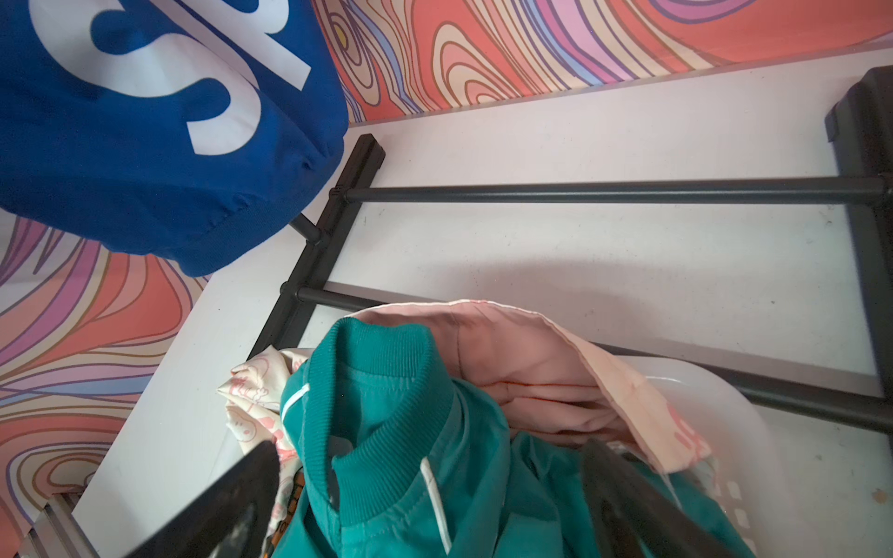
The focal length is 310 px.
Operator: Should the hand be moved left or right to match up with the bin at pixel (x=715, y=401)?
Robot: right
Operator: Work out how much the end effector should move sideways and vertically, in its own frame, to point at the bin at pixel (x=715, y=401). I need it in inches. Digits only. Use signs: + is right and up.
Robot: 5.6, -1.4
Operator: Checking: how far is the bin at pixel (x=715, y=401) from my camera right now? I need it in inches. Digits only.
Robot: 6.2
